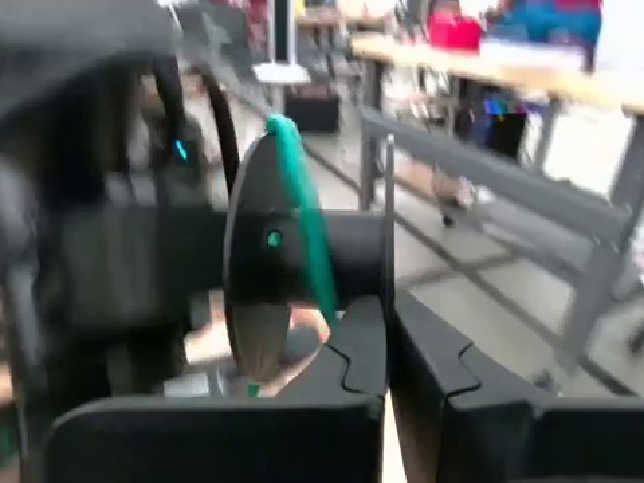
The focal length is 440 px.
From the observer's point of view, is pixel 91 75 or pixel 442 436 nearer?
pixel 442 436

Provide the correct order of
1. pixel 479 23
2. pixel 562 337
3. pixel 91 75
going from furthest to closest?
pixel 562 337 → pixel 479 23 → pixel 91 75

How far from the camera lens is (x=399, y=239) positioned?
240.7 centimetres

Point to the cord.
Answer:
(319,290)

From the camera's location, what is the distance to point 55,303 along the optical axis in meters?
0.140

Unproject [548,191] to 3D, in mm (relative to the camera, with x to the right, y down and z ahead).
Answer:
(649, -145, 1217)

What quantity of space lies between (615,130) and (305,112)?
2914 mm

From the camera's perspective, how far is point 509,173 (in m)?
1.327

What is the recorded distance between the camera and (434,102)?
1.740 m

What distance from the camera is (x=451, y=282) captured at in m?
2.043

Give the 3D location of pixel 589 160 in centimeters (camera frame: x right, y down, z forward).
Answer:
(224.2, -68.0, 352.7)

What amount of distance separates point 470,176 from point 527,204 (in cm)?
25.4

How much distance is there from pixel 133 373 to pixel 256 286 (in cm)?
6.5

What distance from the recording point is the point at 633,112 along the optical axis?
3.134 feet

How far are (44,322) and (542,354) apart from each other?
1.781 meters

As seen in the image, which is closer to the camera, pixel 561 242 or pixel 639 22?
pixel 639 22

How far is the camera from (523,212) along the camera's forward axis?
1.573 meters

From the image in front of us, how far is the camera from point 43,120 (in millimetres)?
138
